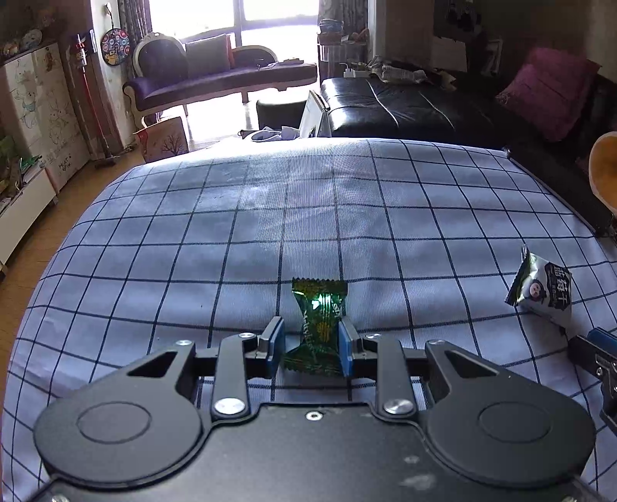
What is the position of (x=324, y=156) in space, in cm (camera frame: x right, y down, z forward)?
(0.8, -10.2, 29.0)

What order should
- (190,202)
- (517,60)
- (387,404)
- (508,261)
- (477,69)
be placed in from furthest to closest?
(477,69) → (517,60) → (190,202) → (508,261) → (387,404)

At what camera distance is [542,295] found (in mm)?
153

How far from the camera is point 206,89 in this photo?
1950mm

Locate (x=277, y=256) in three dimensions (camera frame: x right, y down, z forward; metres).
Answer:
(-0.029, 0.001, 0.210)

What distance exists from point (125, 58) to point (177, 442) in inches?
115.19

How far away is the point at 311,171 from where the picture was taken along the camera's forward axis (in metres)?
0.275

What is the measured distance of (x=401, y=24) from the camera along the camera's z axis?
4.619 ft

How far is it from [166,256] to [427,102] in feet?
4.615

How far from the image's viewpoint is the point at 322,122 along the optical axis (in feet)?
2.218

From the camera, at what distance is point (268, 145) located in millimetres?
311

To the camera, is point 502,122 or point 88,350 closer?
point 88,350

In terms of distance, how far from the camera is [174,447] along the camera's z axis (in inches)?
1.69

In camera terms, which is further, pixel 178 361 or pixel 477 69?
pixel 477 69

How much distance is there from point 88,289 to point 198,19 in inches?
117.80

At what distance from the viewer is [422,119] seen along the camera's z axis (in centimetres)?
105.2

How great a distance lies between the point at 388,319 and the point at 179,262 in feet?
0.524

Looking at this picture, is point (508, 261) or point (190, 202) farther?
point (190, 202)

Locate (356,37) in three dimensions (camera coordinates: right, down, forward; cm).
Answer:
(30.5, -168.5, 176.1)

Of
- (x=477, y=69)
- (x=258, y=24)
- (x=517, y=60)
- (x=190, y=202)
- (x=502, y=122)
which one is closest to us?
(x=190, y=202)

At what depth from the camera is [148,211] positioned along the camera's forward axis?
0.252 metres

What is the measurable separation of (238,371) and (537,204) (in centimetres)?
32.6

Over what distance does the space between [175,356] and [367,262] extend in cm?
15.0
